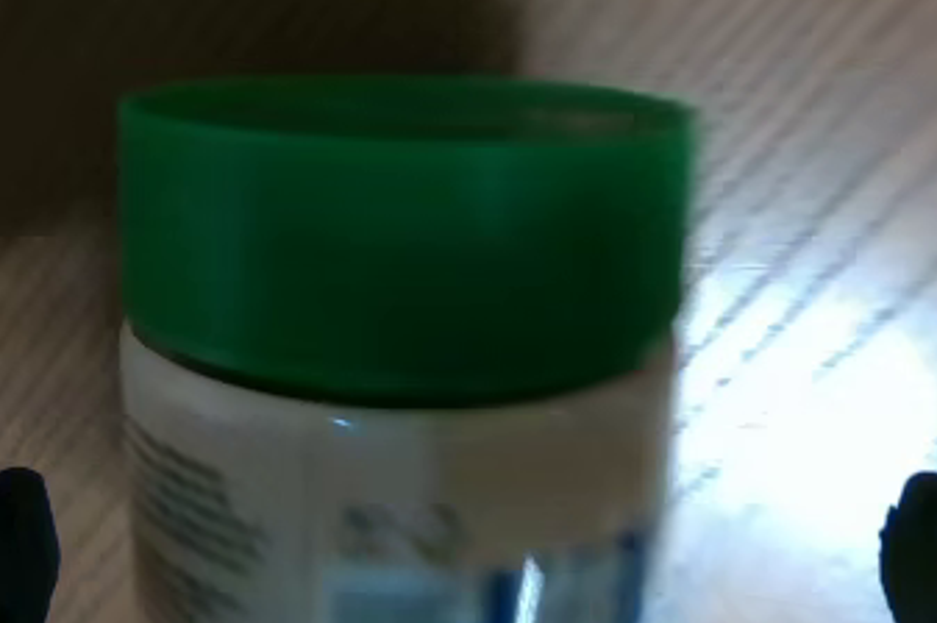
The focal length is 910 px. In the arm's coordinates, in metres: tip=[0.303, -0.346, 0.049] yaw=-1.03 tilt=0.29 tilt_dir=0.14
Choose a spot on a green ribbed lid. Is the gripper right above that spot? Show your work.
Green ribbed lid: at (404, 235)
Where the gripper would land: (454, 524)
Offset right in the picture: about -0.005 m
Offset up in the picture: about 0.034 m
Picture right, in the arm's axes = (cos(yaw), sin(yaw)) = (cos(-1.03), sin(-1.03)) = (0.515, -0.857)
Picture up, in the arm's axes = (-sin(yaw), cos(yaw)) = (0.857, 0.515)
Move = offset right * picture right + offset up * picture up = -0.005 * (0.515, -0.857) + 0.034 * (0.857, 0.515) = (0.027, 0.022) m
Goal = tip + move = (0.303, -0.346) + (0.027, 0.022) = (0.330, -0.324) m
Length of the move = sqrt(0.027^2 + 0.022^2) = 0.035 m
Lined up (within 0.02 m)? 0.035 >= 0.02, so no
